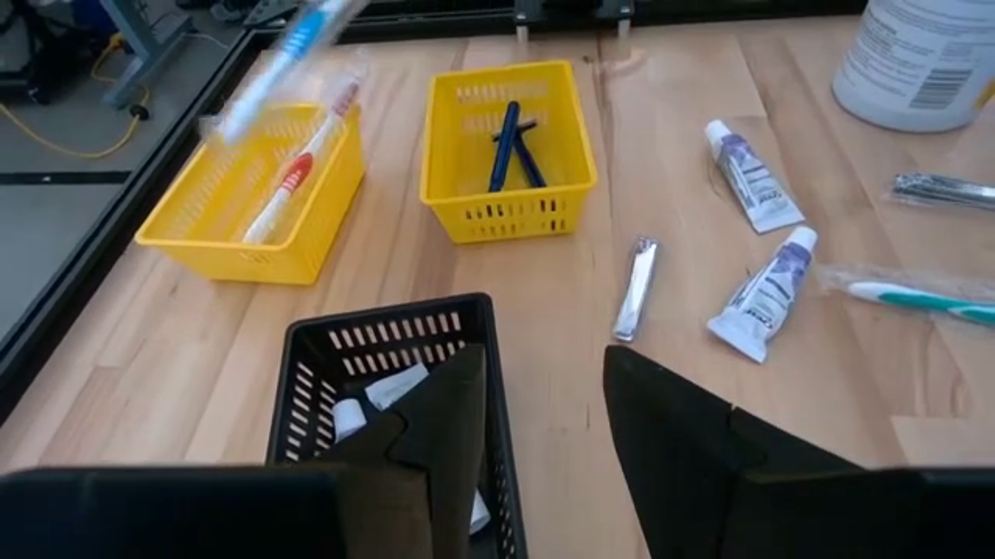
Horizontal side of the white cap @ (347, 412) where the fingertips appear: right
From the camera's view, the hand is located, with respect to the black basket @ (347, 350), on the right.
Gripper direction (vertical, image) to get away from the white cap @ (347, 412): up.
